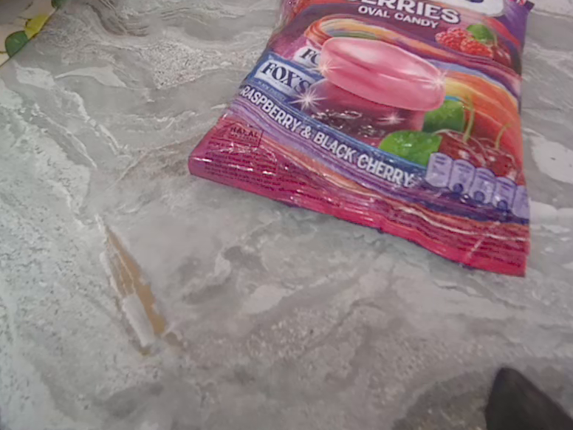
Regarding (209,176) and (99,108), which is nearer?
(209,176)

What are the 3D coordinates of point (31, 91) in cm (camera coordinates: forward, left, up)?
(23.6, 13.0, 5.8)

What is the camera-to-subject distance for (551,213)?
21.5cm

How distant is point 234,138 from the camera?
0.648 feet

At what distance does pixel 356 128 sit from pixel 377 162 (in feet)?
0.048

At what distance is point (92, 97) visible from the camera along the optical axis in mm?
235

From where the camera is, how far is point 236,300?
0.190m

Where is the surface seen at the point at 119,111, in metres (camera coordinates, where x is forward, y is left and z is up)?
(0.232, 0.081, 0.047)

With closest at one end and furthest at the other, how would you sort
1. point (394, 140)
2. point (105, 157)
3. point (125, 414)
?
point (125, 414) < point (394, 140) < point (105, 157)

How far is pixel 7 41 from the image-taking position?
0.244m

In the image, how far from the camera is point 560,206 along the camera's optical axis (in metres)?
0.217

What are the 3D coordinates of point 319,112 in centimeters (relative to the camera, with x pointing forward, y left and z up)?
(19.8, -1.3, 3.9)

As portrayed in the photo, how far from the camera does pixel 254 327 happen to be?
185 mm

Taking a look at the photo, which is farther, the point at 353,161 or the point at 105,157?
the point at 105,157

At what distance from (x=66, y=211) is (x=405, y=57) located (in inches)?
6.08

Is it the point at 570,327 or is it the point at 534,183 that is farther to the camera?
the point at 534,183

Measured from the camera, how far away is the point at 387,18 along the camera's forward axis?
22.0cm

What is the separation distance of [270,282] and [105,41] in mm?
159

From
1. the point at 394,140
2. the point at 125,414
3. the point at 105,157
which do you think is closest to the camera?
the point at 125,414

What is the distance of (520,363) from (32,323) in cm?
16.8

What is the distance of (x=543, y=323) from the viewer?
19.3cm

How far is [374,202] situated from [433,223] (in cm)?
2.2

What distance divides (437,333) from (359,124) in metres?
0.074
